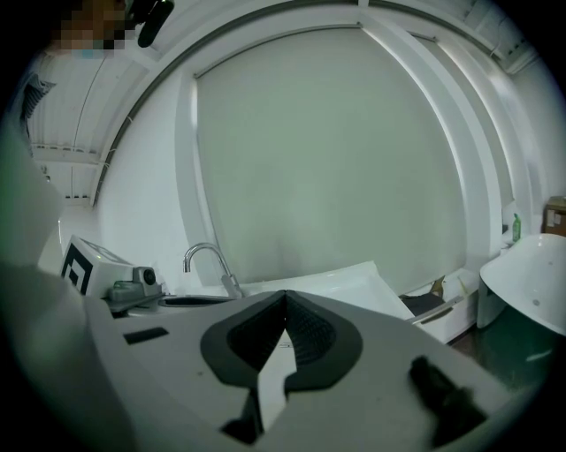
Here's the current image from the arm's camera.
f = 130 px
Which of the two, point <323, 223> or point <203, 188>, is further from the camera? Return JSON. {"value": "point <203, 188>"}
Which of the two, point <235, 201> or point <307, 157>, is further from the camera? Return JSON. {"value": "point <235, 201>"}
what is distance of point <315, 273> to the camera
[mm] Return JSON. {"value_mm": 660}
